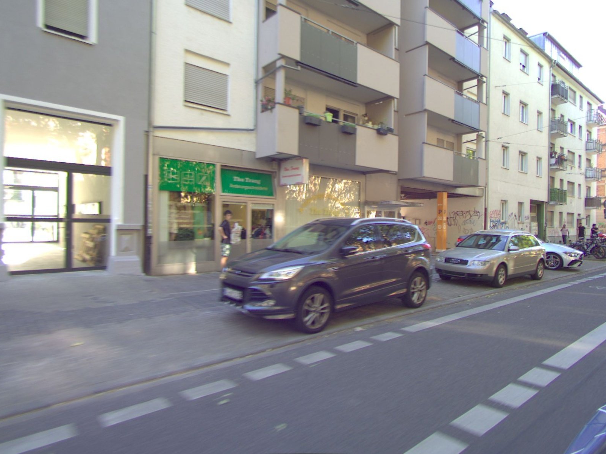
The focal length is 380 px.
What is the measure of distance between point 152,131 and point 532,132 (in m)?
26.6

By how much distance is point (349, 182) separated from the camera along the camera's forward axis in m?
15.3

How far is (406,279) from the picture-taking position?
7.01 metres

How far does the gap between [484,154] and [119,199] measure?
807 inches

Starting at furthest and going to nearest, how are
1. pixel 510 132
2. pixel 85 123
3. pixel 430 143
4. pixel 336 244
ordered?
pixel 510 132, pixel 430 143, pixel 85 123, pixel 336 244

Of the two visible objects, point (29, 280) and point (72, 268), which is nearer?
point (29, 280)

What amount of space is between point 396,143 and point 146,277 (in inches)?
397

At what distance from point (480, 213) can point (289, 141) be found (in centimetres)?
1622

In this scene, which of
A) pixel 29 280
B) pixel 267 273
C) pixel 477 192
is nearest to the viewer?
pixel 267 273

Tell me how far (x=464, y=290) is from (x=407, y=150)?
9073 millimetres

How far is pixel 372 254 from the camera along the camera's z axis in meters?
6.32

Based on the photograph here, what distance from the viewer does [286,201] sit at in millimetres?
13195

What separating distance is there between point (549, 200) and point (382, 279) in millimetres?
29205

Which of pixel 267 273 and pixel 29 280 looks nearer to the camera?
pixel 267 273

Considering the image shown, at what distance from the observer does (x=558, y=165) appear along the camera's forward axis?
29.1 meters

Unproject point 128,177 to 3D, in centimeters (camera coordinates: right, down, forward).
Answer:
(-444, -121, 961)

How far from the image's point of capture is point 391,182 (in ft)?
55.2

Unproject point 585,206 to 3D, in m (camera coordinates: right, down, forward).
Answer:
(27.06, -1.95, 35.62)

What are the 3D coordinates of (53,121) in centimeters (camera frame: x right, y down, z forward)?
(-685, -279, 1040)

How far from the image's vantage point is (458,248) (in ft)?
34.5

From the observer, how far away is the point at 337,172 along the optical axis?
14561mm

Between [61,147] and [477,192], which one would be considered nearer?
[61,147]

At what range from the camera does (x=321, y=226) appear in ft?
22.0
